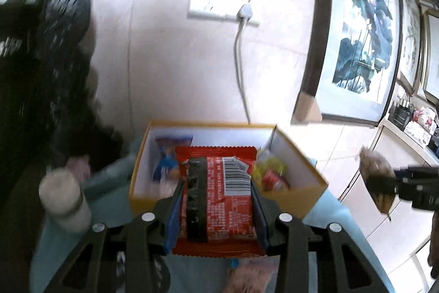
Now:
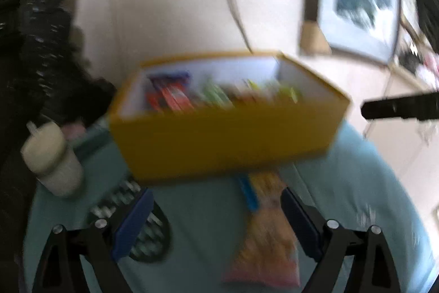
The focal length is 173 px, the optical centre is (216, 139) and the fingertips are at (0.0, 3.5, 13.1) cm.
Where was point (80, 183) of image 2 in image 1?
[89, 225]
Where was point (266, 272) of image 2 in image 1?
out of view
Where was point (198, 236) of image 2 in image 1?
[191, 281]
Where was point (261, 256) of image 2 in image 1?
out of view
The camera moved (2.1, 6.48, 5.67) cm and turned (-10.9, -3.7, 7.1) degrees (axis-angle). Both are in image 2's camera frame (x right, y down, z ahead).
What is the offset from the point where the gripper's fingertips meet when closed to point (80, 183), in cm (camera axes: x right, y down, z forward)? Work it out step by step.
Match in image 1: (89, 225)
Lens distortion: large, but it has little effect on this depth
Corrected for the turn = (89, 225) rotated by (10.9, 3.7, -7.1) degrees = (122, 197)
Disparity in x = 122 - 80 = 42 px
Pixels from centre = 122 - 216 = -94 px
Depth = (focal length * move right - pixels from centre * move ahead) / disparity = (173 * 2.1 - (-94) * 5.67) / 42 = (363.3 - (-532.98)) / 42 = 896.28 / 42 = 21.3 cm
Right of the camera ~ -22.6 cm
Down from the camera ~ 7.3 cm
From the fingertips = (right, down, depth) - fingertips = (-22.6, 7.3, 21.3) - (0.0, 3.5, 13.1) = (-22.6, 3.8, 8.2) cm
Would closing now pinch that exact spot? no
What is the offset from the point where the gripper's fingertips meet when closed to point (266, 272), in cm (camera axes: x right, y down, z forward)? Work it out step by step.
Match in image 1: out of view, so can't triangulate
Depth by eye ~ 13.6 cm
Right of the camera ~ 5.3 cm
Down from the camera ~ 13.9 cm
From the fingertips = (right, down, depth) - fingertips = (5.3, 13.9, 13.6) - (0.0, 3.5, 13.1) = (5.3, 10.4, 0.5) cm
Would closing now pinch that exact spot? no
